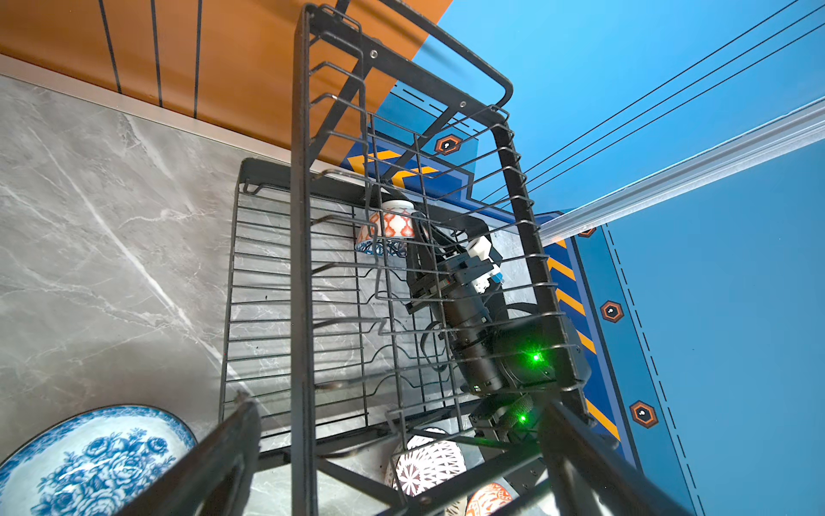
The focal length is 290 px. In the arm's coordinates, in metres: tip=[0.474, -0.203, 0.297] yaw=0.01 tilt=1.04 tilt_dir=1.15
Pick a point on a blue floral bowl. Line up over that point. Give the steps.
Blue floral bowl: pixel (81, 470)
Spot straight below the gripper: (242, 407)
Gap right in the picture ≈ -0.106 m
Gap up in the picture ≈ -0.039 m
Picture right, in the arm's axes = (cos(yaw), sin(yaw)) = (cos(0.01), sin(0.01)) = (1.000, 0.010)
Picture up, in the arm's axes = (-sin(yaw), cos(yaw)) = (-0.010, 1.000)
Move = gap right · picture right + gap up · picture up = -0.106 · (1.000, 0.010) + (-0.039) · (-0.010, 1.000) = (-0.106, -0.040) m
Target = tip + move = (0.474, -0.203) + (-0.106, -0.040) = (0.368, -0.243) m
Length of the move = √((-0.106)² + (-0.040)²) = 0.113 m
Lined up before moving (within 0.02 m)? 0.113 ≥ 0.02, so no
